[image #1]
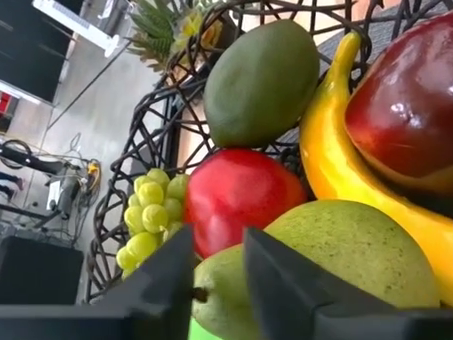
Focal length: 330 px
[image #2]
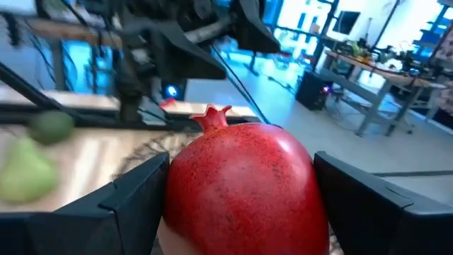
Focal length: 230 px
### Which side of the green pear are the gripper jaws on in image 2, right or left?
right

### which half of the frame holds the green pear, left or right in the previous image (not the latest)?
right

